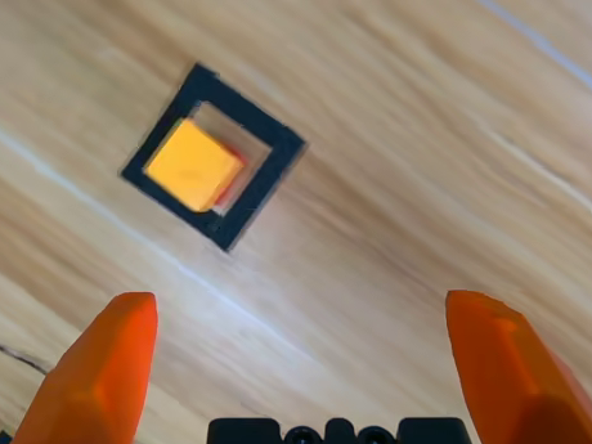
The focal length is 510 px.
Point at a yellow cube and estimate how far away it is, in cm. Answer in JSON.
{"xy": [194, 166], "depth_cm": 30.2}
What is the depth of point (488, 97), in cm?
36.5
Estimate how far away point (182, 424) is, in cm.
40.4
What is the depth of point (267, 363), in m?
0.395
